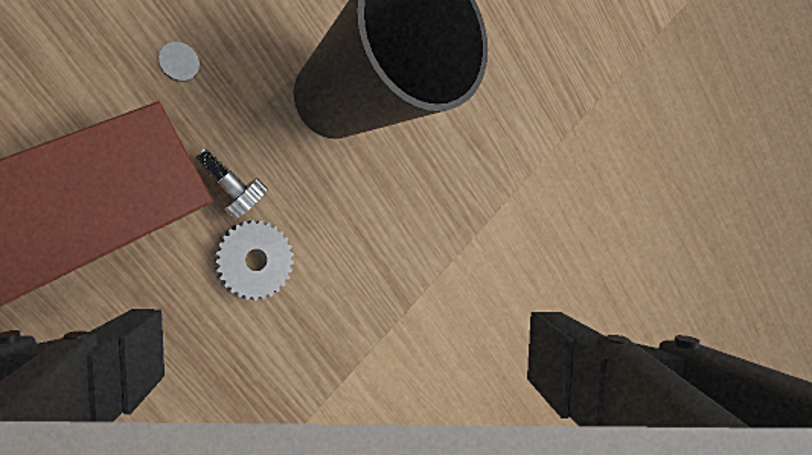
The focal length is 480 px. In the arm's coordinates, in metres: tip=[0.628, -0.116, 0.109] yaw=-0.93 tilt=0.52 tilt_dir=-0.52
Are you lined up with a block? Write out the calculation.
Block: at (12, 229)
Spot straight below the gripper: (231, 308)
Offset right in the picture ≈ -0.093 m
Offset up in the picture ≈ 0.036 m
Picture right, in the arm's axes = (cos(yaw), sin(yaw)) = (cos(-0.93), sin(-0.93)) = (0.598, -0.802)
Picture up, in the arm's axes = (-sin(yaw), cos(yaw)) = (0.802, 0.598)
Move = offset right × picture right + offset up × picture up = -0.093 × (0.598, -0.802) + 0.036 × (0.802, 0.598) = (-0.027, 0.096) m
Target = tip + move = (0.628, -0.116) + (-0.027, 0.096) = (0.601, -0.020) m
Length of the move = √((-0.027)² + 0.096²) = 0.100 m
Lined up (within 0.02 m)? 0.100 ≥ 0.02, so no
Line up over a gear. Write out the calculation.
Gear: at (238, 268)
Spot straight below the gripper: (231, 308)
Offset right in the picture ≈ 0.001 m
Offset up in the picture ≈ 0.022 m
Picture right, in the arm's axes = (cos(yaw), sin(yaw)) = (cos(-0.93), sin(-0.93)) = (0.598, -0.802)
Picture up, in the arm's axes = (-sin(yaw), cos(yaw)) = (0.802, 0.598)
Move = offset right × picture right + offset up × picture up = 0.001 × (0.598, -0.802) + 0.022 × (0.802, 0.598) = (0.018, 0.012) m
Target = tip + move = (0.628, -0.116) + (0.018, 0.012) = (0.646, -0.104) m
Length of the move = √(0.018² + 0.012²) = 0.022 m
Lined up already (within 0.02 m)? 0.022 ≥ 0.02, so no
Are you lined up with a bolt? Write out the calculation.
Bolt: at (232, 184)
Spot straight below the gripper: (231, 308)
Offset right in the picture ≈ -0.005 m
Offset up in the picture ≈ 0.064 m
Picture right, in the arm's axes = (cos(yaw), sin(yaw)) = (cos(-0.93), sin(-0.93)) = (0.598, -0.802)
Picture up, in the arm's axes = (-sin(yaw), cos(yaw)) = (0.802, 0.598)
Move = offset right × picture right + offset up × picture up = -0.005 × (0.598, -0.802) + 0.064 × (0.802, 0.598) = (0.048, 0.042) m
Target = tip + move = (0.628, -0.116) + (0.048, 0.042) = (0.676, -0.074) m
Length of the move = √(0.048² + 0.042²) = 0.064 m
Lined up (within 0.02 m)? 0.064 ≥ 0.02, so no
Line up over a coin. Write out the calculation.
Coin: at (179, 61)
Spot straight below the gripper: (231, 308)
Offset right in the picture ≈ -0.031 m
Offset up in the picture ≈ 0.128 m
Picture right, in the arm's axes = (cos(yaw), sin(yaw)) = (cos(-0.93), sin(-0.93)) = (0.598, -0.802)
Picture up, in the arm's axes = (-sin(yaw), cos(yaw)) = (0.802, 0.598)
Move = offset right × picture right + offset up × picture up = -0.031 × (0.598, -0.802) + 0.128 × (0.802, 0.598) = (0.084, 0.101) m
Target = tip + move = (0.628, -0.116) + (0.084, 0.101) = (0.712, -0.015) m
Length of the move = √(0.084² + 0.101²) = 0.131 m
Lined up already (within 0.02 m)? 0.131 ≥ 0.02, so no
